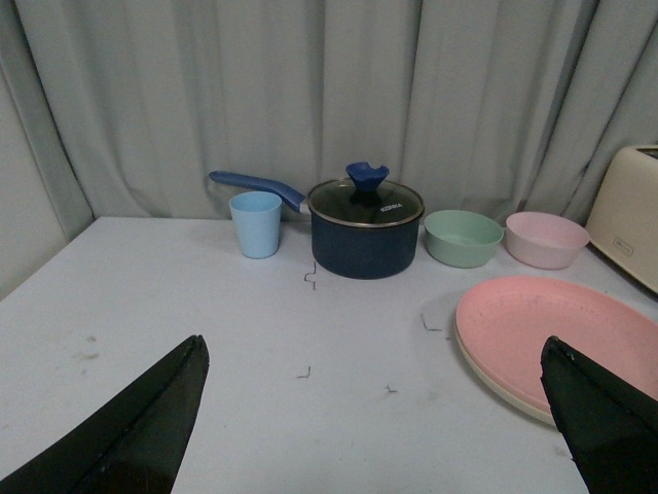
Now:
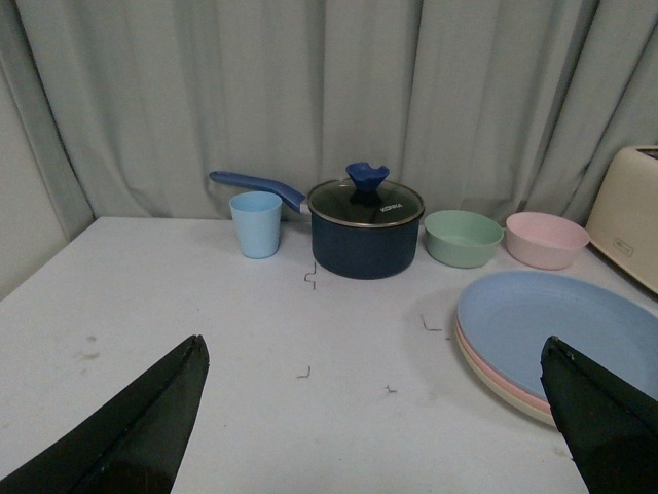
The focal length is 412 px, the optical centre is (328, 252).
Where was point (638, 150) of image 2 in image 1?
[638, 150]
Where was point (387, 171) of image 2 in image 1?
[386, 171]
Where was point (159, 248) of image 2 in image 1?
[159, 248]
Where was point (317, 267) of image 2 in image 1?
[317, 267]
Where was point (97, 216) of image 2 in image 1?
[96, 216]
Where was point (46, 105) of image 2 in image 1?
[45, 105]
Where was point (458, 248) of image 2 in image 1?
[457, 248]
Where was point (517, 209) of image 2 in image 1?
[517, 209]
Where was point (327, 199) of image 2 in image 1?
[327, 199]
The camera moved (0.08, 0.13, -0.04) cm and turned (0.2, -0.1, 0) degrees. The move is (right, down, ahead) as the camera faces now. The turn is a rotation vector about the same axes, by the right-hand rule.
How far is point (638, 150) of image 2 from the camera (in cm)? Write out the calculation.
Same point in image 1: (638, 150)
Lens distortion: small
With the camera's turn undone = (638, 150) rotated by (-0.2, 0.1, 0) degrees = (639, 151)
Shift in x = 639 - 638 = 1 px, too small to triangulate
Estimated depth: about 60.6 cm
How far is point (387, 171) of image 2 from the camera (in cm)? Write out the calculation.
Same point in image 1: (386, 171)
Lens distortion: small
With the camera's turn undone = (386, 171) rotated by (-0.2, 0.1, 0) degrees = (387, 172)
Shift in y = 172 - 171 = 1 px, too small to triangulate
Estimated depth: about 57.4 cm
